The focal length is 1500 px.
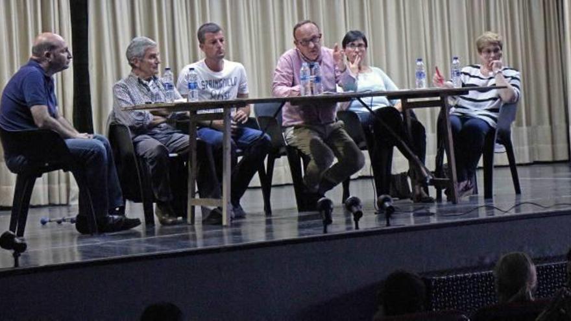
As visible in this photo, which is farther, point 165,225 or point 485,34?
point 485,34

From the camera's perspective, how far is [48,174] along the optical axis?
471 inches

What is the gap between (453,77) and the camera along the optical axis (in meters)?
8.30

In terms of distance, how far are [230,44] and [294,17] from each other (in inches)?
30.3

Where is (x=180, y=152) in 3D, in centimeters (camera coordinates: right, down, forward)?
(-57, -5, 814)

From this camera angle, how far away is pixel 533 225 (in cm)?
647

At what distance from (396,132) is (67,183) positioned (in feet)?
13.5

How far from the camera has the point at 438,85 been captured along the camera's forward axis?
829 centimetres

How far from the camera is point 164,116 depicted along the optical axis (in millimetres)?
8232

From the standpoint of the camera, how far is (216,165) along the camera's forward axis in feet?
26.9

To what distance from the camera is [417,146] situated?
9.14 metres

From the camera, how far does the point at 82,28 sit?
9048 millimetres

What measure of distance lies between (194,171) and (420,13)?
6.98 meters

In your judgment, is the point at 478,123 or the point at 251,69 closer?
the point at 478,123

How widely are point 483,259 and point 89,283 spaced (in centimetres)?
183

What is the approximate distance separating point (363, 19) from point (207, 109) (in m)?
6.07

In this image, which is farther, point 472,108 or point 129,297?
point 472,108

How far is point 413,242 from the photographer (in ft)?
20.2

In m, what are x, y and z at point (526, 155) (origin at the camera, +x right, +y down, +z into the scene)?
(2.38, -0.05, 14.86)

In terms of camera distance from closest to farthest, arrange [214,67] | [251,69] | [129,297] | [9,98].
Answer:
[129,297], [9,98], [214,67], [251,69]

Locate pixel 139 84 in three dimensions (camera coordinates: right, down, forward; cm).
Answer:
(-79, -41, 814)

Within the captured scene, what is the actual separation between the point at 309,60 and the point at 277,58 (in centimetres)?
477

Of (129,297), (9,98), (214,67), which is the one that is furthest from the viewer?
(214,67)
